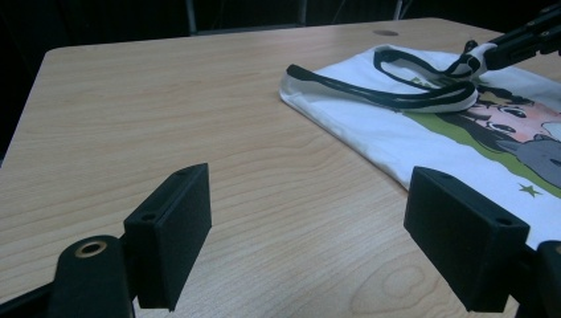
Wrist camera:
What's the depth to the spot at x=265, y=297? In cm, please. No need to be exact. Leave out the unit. 13
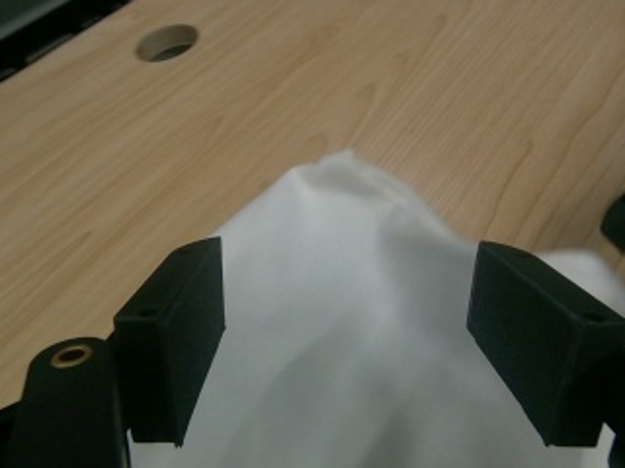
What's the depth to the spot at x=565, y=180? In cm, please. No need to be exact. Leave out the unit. 19
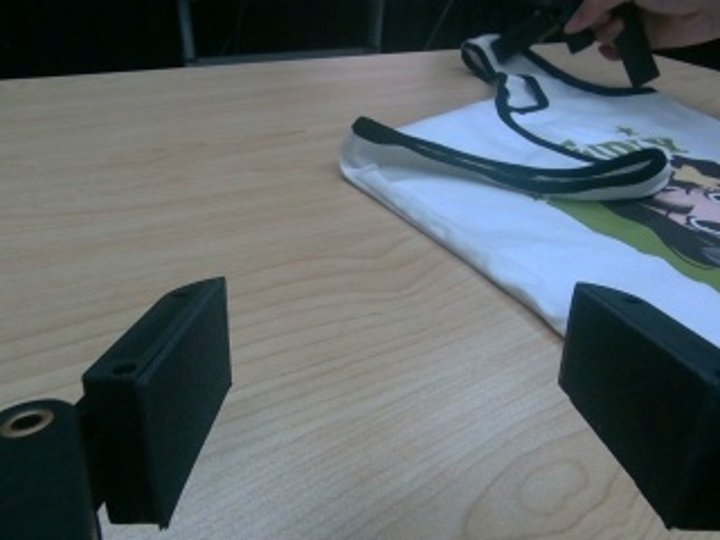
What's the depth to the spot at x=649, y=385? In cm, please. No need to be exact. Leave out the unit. 8
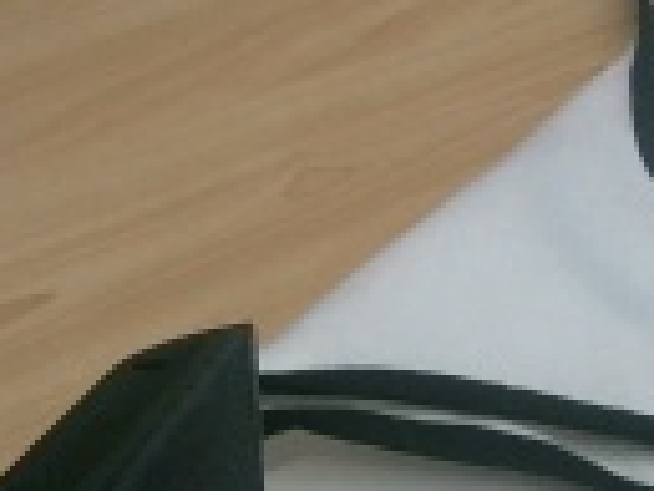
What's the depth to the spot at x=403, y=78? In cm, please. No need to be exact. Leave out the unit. 34
